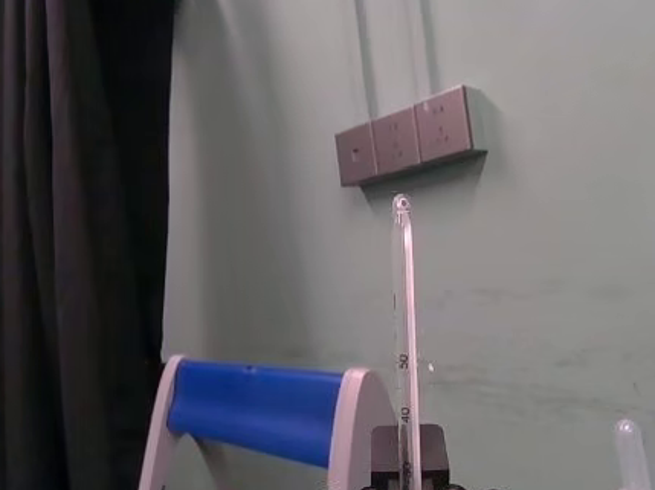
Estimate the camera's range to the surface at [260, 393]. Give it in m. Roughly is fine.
0.53 metres
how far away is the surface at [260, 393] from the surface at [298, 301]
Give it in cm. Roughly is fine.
60 centimetres
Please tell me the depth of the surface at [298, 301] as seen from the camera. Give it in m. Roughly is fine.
1.13 metres
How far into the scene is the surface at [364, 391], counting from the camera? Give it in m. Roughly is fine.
0.44 metres
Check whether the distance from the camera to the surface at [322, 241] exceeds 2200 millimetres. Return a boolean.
false
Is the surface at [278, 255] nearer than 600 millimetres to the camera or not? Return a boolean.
false
